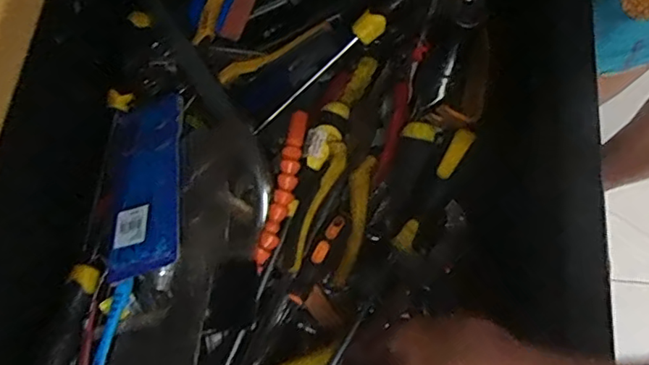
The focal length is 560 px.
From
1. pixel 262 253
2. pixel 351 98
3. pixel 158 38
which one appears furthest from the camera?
pixel 158 38

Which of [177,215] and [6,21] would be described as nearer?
[6,21]

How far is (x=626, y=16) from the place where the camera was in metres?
0.50

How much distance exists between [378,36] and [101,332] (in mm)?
343

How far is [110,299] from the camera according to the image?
1.557 ft

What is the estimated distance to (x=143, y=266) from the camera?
45.0cm

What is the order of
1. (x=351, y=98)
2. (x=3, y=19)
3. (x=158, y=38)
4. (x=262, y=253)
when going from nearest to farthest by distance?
1. (x=3, y=19)
2. (x=262, y=253)
3. (x=351, y=98)
4. (x=158, y=38)

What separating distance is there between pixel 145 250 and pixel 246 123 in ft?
0.48

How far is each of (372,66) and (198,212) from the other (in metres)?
0.20

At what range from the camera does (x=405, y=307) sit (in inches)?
17.41

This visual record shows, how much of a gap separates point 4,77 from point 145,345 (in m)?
0.27

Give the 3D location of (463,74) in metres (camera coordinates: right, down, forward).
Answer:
(0.126, -0.097, 0.508)

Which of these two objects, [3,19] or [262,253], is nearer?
[3,19]

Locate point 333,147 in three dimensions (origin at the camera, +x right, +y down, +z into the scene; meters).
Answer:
(0.007, -0.028, 0.456)

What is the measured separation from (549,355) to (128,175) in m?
0.39

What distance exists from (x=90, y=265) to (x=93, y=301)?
3.1 cm

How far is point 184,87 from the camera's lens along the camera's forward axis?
541mm

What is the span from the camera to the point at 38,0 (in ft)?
0.94

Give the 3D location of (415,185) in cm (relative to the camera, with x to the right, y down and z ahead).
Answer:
(7.8, 0.2, 48.2)

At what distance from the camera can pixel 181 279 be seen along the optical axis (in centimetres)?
47.0

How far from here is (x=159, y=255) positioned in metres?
0.45

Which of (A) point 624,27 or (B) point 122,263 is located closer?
(B) point 122,263

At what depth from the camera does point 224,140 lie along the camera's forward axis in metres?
0.51
